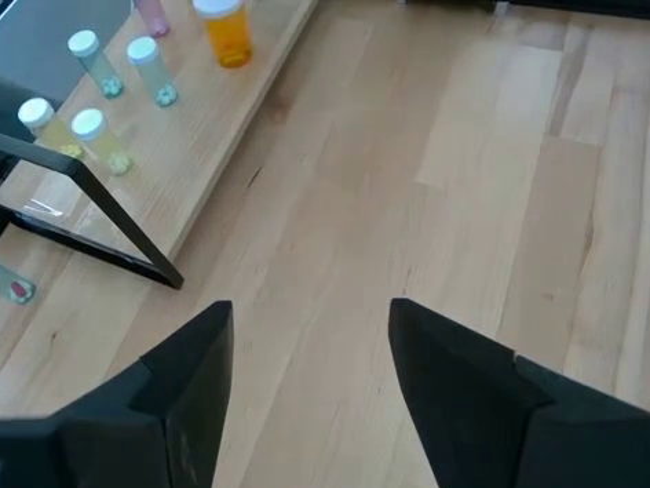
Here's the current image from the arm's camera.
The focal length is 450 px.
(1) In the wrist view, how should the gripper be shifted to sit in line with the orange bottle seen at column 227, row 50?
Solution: 5.6 cm to the left, then 8.1 cm up.
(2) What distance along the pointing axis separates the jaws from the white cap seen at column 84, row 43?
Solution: 34.0 cm.
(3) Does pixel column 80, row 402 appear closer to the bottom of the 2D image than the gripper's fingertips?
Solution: Yes.
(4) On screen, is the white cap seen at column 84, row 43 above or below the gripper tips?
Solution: Above.
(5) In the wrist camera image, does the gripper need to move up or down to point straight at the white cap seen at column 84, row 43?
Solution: Up.
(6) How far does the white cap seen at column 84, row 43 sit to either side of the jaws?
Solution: 18.1 cm to the left.
